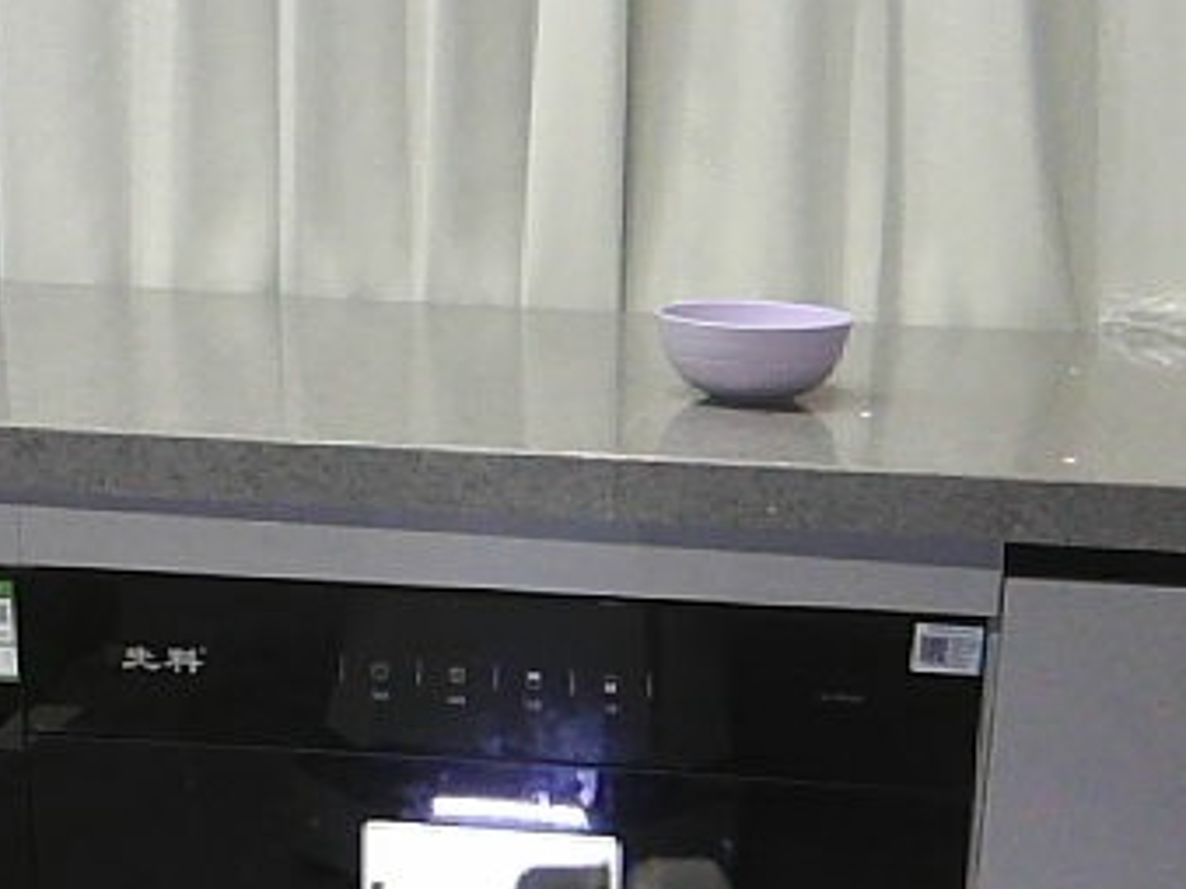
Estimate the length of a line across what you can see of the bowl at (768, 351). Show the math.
Actual span: about 11.4 cm
Opposite edges: (666, 351), (841, 351)
Span in pixels = 841 - 666 = 175 px
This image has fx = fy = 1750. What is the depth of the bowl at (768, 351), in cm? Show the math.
Depth = focal length * actual span / span in pixels = 1750 * 11.4 / 175 = 114.0 cm
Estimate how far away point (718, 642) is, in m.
1.039
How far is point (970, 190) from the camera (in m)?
1.568
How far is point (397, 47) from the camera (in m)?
1.592
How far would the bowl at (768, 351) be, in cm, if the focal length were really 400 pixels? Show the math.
Depth = focal length * actual span / span in pixels = 400 * 11.4 / 175 = 26.1 cm
